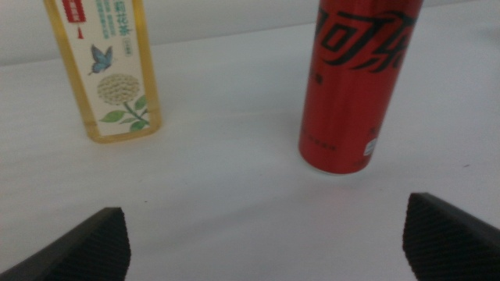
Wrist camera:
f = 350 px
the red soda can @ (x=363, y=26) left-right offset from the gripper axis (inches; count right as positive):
2
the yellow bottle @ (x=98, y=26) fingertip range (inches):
7
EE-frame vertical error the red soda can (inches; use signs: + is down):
-2
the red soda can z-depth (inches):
7
